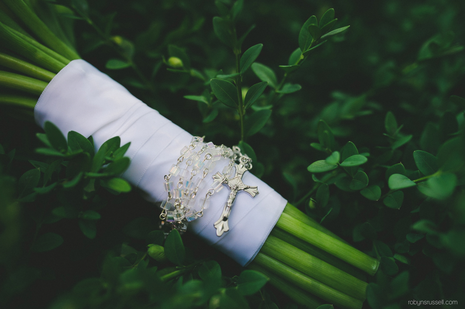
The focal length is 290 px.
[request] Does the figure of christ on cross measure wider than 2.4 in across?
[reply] no
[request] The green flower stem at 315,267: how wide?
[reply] Maybe 0.4 in.
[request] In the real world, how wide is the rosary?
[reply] Roughly 2.3 in.
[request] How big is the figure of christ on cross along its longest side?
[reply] Somewhere around 1.9 in.
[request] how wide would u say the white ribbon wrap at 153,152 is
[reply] Around 1.6 in, I'd say.
